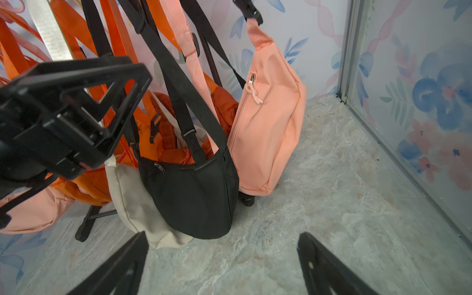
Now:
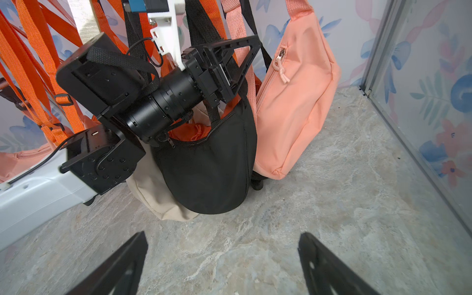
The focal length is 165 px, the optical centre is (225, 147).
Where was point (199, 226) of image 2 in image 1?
[195, 250]
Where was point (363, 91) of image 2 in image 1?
[339, 98]
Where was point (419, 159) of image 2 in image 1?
[398, 157]
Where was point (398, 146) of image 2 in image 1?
[377, 148]
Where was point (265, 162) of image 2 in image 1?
[251, 180]
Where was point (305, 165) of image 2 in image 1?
[292, 176]
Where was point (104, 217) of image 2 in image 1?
[100, 252]
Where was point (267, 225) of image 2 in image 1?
[260, 241]
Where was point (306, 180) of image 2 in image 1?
[294, 191]
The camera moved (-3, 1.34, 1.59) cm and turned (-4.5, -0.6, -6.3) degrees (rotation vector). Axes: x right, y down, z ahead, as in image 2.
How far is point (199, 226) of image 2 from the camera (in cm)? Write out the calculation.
In image 1: (195, 250)
Lens distortion: small, but non-square pixels can throw off triangulation
Estimated depth ≈ 40.2 cm
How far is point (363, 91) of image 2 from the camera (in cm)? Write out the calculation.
In image 1: (339, 98)
Lens distortion: small
Without the rotation = (339, 98) rotated by (4.5, 0.6, 6.3) degrees = (350, 97)
Shift in x = 350 - 363 = -13 px
Pixels from centre = 350 - 225 = 125 px
Depth = (focal length * move right - pixels from centre * move ahead) / shift = (165 * (-3) - 125 * 1.59) / (-13) = (-495 - 198.75) / (-13) = -693.75 / (-13) = 53.4 cm
